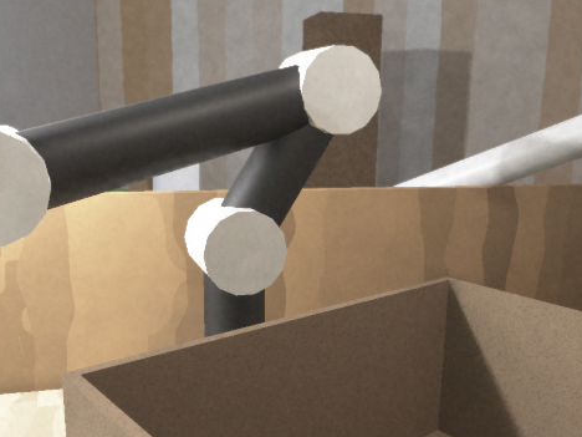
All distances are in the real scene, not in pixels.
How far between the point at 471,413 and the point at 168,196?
0.421 m

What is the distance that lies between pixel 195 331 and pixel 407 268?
0.296 metres

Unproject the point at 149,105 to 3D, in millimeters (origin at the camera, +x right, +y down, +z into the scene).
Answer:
(-121, -97, 546)

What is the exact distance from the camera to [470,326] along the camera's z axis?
62.3 centimetres

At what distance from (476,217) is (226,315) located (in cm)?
40.5

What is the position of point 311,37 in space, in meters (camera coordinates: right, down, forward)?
(0.083, -0.732, 2.597)

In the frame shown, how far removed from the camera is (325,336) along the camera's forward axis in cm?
53.6

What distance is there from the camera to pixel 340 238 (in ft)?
2.702

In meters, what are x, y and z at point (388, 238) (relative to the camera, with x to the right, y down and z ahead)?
(0.130, 0.027, 0.841)

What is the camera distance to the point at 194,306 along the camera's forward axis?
0.791 meters

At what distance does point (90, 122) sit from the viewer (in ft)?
1.688

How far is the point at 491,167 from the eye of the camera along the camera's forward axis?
87.6 centimetres

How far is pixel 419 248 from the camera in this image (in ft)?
2.803

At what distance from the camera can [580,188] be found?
0.900 m

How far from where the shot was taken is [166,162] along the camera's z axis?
0.548 meters
